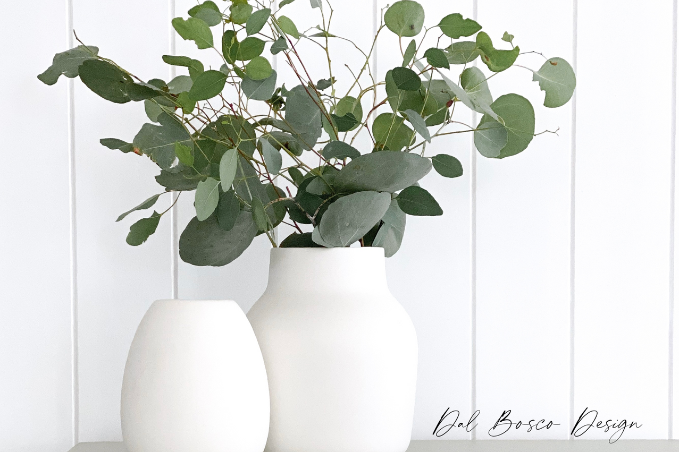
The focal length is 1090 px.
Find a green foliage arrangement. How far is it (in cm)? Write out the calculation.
Location: (308, 123)
Endpoints: (43, 81), (569, 96)
Size in the image = √((569 − 43)² + (96 − 81)²) = 526 px
Physical size ≈ 44.5 cm
Distance from the camera = focal length × physical size ÷ size in the image = 1090 × 44.5 ÷ 526 = 92.2 cm
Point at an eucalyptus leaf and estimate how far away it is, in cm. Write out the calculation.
Location: (382, 171)
Endpoints: (335, 179), (430, 164)
Size in the image = √((430 − 335)² + (179 − 164)²) = 96 px
Physical size ≈ 7.7 cm
Distance from the camera = focal length × physical size ÷ size in the image = 1090 × 7.7 ÷ 96 = 87.4 cm
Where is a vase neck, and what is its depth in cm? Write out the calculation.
Location: (328, 269)
Endpoints: (269, 269), (385, 269)
Size in the image = 385 − 269 = 116 px
Physical size ≈ 9.7 cm
Distance from the camera = focal length × physical size ÷ size in the image = 1090 × 9.7 ÷ 116 = 91.1 cm
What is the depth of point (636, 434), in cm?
111.8
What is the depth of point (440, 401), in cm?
112.0
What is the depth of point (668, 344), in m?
1.120
